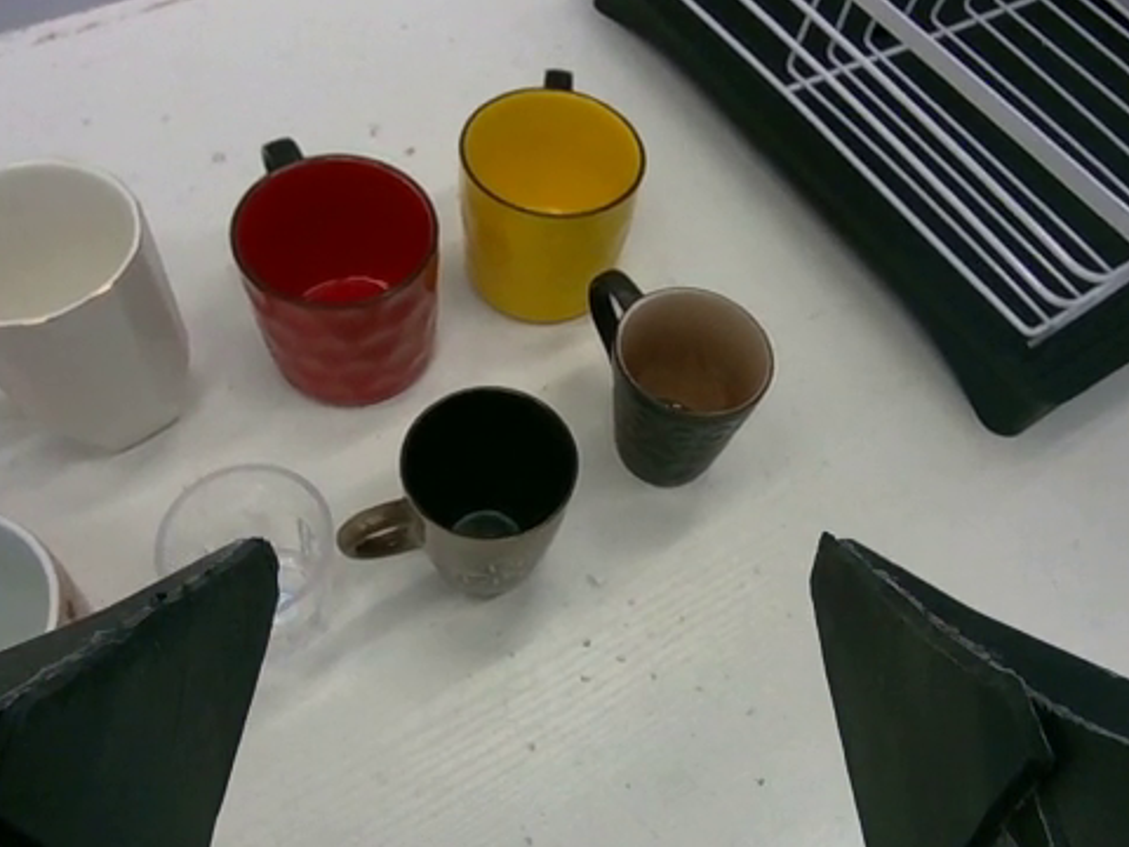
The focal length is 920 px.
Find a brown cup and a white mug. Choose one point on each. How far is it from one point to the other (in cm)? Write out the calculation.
Brown cup: at (485, 455), depth ~ 38.3 cm
White mug: at (31, 267), depth ~ 37.2 cm
Difference in the image plane ~ 20.1 cm
Depth difference = 38.3 - 37.2 = 1.1 cm
Straight-line distance = sqrt(difference in the image plane**2 + depth difference**2) = sqrt(20.1**2 + 1.1**2) = 20.1 cm
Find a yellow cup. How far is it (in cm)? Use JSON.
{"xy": [553, 161], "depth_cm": 47.9}
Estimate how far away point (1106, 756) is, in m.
0.069
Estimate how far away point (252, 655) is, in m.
0.139
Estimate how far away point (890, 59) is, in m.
0.541
